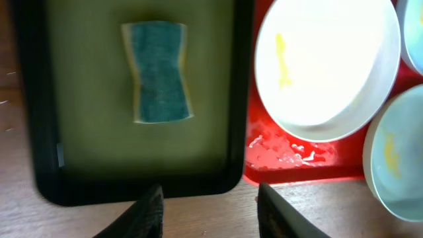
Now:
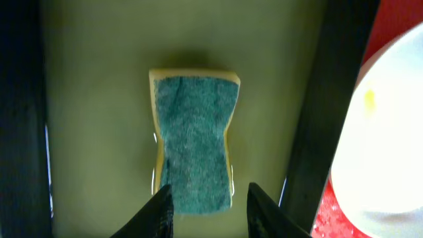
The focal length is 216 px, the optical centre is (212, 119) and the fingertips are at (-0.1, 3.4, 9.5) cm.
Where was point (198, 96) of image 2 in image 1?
[157, 33]
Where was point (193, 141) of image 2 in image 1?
[157, 66]
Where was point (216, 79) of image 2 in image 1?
[168, 22]
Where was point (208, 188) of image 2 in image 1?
[171, 101]
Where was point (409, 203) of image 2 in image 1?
[322, 117]
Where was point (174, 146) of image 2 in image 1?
[144, 71]
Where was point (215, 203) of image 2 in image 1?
[178, 113]
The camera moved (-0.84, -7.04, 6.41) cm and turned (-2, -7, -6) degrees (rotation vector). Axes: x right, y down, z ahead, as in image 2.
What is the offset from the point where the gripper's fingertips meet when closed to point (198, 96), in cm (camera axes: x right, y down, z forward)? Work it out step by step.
Same point in image 1: (157, 33)
Lens distortion: small
With the camera's turn undone = (157, 33) rotated by (2, 7, 6) degrees = (193, 22)
Disparity in y = 22 − 96 = -74 px
Pixels from centre = 22 − 119 = -97 px
Depth = (focal length × move down − pixels from centre × move ahead) ÷ disparity = (216 × (-7.04) − (-97) × 6.41) ÷ (-74) = (-1520.64 − (-621.77)) ÷ (-74) = -898.87 ÷ (-74) = 12.1 cm
Right of the camera = (x − centre x) × depth ÷ focal length = (198 − 212) × 12.1 ÷ 216 = -0.8 cm
Down from the camera = (y − centre y) × depth ÷ focal length = (96 − 119) × 12.1 ÷ 216 = -1.3 cm
Offset = (right, down, depth) − fingertips = (-0.8, -1.3, 12.1) − (-0.1, 3.4, 9.5) = (-0.7, -4.7, 2.6) cm
Between the fingers? no
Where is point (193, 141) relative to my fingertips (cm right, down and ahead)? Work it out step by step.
Same point in image 1: (157, 66)
Lens distortion: small
With the camera's turn undone = (157, 66) rotated by (2, 7, 6) degrees = (190, 55)
Disparity in y = 55 − 141 = -86 px
Pixels from centre = 55 − 119 = -64 px
Depth = (focal length × move down − pixels from centre × move ahead) ÷ disparity = (216 × (-7.04) − (-64) × 6.41) ÷ (-86) = (-1520.64 − (-410.24)) ÷ (-86) = -1110.4 ÷ (-86) = 12.9 cm
Right of the camera = (x − centre x) × depth ÷ focal length = (193 − 212) × 12.9 ÷ 216 = -1.1 cm
Down from the camera = (y − centre y) × depth ÷ focal length = (141 − 119) × 12.9 ÷ 216 = 1.3 cm
Offset = (right, down, depth) − fingertips = (-1.1, 1.3, 12.9) − (-0.1, 3.4, 9.5) = (-1.0, -2.1, 3.4) cm
Between the fingers? no
